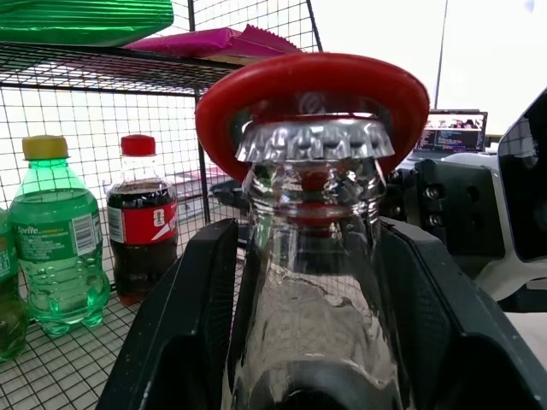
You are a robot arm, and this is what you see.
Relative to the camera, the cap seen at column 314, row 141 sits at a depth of 66 mm.
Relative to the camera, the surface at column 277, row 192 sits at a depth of 72 mm.
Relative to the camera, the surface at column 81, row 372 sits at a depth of 254 mm.
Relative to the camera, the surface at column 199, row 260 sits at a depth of 74 mm.
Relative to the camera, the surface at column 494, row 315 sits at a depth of 59 mm.
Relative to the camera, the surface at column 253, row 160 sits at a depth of 72 mm.
